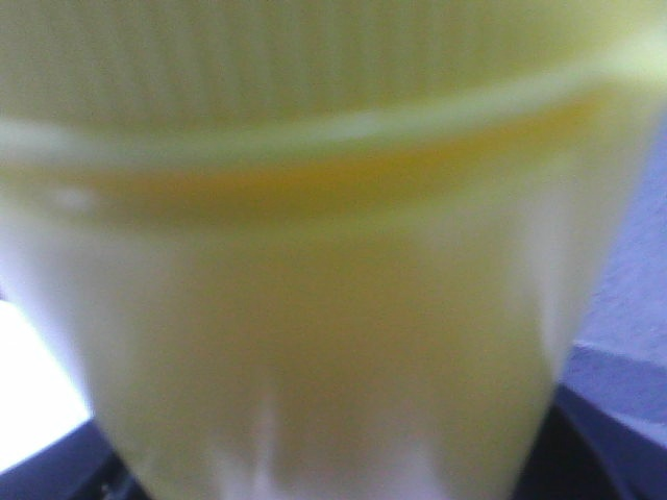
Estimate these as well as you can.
Q1. Let me know the depth of the surface at (447, 36). Use cm.
A1. 39.4

Q2. Under 20 cm from the camera, the surface at (124, 55)?
A2. no

Q3. Is the surface at (459, 46) nearer the camera than the surface at (148, 463) is?
A3. no

Q4. Please determine how far apart the surface at (124, 55) and the surface at (215, 416) are. Use cm.
A4. 23.4

Q5. From the camera's point of view, is the surface at (343, 274) or the surface at (44, 299) farther away?
A5. surface at (44, 299)

